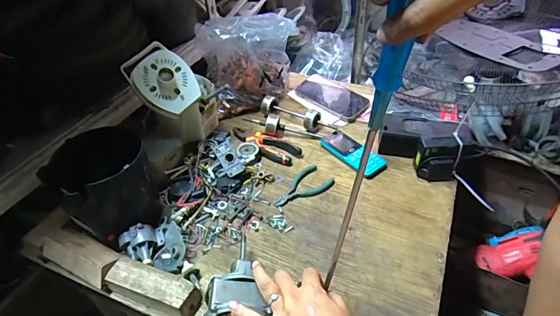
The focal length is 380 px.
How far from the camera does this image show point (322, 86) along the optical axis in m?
0.853

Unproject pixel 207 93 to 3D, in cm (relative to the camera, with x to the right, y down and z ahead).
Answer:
(-14.2, -12.5, 73.8)

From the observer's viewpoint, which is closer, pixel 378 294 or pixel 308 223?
pixel 378 294

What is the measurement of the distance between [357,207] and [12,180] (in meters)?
0.550

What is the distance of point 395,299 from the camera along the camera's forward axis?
0.511 metres

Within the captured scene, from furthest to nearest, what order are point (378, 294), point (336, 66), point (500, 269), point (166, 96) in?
point (336, 66), point (500, 269), point (166, 96), point (378, 294)

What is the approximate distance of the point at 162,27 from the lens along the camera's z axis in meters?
0.848

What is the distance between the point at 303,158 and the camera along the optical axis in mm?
719

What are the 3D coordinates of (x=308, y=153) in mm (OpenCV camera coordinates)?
(55, -9, 728)

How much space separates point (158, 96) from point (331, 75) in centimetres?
56.2

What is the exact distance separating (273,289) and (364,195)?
0.284 meters

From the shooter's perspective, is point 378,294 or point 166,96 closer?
point 378,294

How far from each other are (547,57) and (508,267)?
0.420m

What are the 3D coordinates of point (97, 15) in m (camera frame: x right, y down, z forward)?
(-0.347, -0.269, 0.715)

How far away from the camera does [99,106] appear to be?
69.2 centimetres

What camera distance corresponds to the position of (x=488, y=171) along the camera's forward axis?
86.0 centimetres

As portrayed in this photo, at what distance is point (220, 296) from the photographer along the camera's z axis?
0.429 meters

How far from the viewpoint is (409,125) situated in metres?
0.695

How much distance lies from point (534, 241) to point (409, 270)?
0.383 meters

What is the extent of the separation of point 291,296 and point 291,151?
0.350 m

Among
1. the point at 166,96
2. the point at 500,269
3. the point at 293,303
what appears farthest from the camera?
the point at 500,269

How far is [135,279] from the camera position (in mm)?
508

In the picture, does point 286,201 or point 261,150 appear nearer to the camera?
point 286,201
